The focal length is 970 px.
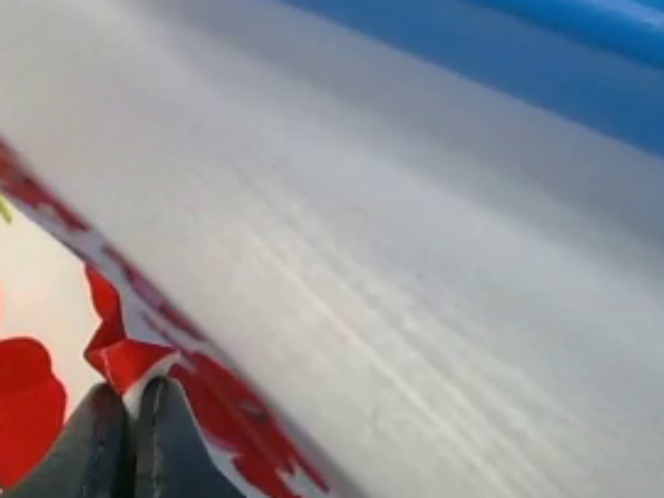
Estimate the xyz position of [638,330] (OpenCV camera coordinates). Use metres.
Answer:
(0.087, 0.024, 0.296)

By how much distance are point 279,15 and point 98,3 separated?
0.09m

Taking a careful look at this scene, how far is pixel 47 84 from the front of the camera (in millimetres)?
406

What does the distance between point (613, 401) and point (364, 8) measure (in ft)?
0.49

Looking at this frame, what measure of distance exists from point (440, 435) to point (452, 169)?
3.51 inches

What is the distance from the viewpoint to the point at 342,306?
0.33m

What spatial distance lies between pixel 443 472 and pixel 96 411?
0.19 meters

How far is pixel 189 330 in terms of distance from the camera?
1.085ft

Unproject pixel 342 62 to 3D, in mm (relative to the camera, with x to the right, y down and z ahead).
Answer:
(3, -69, 362)

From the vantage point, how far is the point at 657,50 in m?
0.21

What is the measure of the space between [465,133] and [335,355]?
0.09 m

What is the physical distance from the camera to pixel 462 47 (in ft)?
1.04

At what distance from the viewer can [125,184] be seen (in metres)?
0.37

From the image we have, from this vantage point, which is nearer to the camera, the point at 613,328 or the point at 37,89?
the point at 613,328

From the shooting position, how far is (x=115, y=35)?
0.40 m

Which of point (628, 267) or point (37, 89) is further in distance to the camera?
point (37, 89)

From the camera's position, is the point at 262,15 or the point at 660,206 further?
the point at 262,15

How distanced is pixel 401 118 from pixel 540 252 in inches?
2.74

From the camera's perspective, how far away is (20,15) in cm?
42.7

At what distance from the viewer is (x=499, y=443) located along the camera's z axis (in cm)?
29.5

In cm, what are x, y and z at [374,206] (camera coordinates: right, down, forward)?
(1.4, -1.4, 33.6)
